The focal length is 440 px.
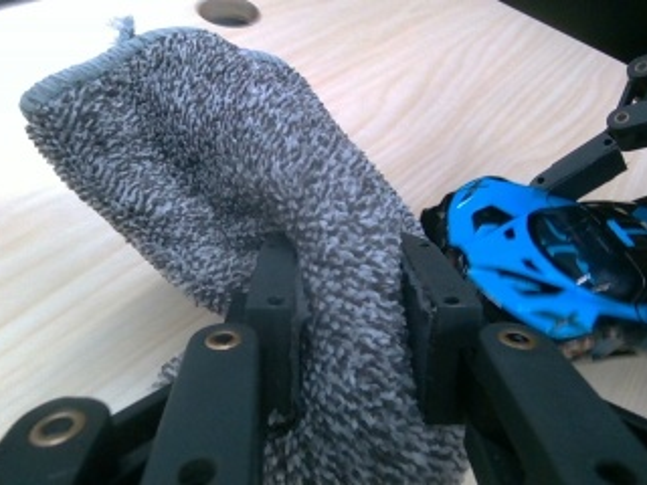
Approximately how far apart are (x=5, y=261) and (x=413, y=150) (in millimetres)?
227

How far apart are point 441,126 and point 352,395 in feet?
0.839

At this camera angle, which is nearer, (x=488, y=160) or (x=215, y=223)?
(x=215, y=223)

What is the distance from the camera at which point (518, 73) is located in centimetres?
36.1

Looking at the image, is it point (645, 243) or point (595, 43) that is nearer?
point (645, 243)

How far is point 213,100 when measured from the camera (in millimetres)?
101

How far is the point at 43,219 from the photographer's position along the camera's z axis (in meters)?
0.199

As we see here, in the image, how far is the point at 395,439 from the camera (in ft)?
0.253

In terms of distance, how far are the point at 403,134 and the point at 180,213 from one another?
21.4 centimetres

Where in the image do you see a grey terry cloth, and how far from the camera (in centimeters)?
(209, 172), 10.2 centimeters

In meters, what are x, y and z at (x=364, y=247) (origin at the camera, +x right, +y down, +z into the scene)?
(0.008, 0.001, 0.092)

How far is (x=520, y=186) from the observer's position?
16.8 centimetres

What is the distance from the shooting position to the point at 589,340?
0.142m

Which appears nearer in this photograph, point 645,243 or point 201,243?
point 201,243

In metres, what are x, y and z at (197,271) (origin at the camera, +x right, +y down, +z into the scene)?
(-0.029, 0.007, 0.099)

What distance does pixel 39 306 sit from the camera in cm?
17.6

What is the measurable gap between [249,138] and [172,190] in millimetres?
22

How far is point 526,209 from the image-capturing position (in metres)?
0.161
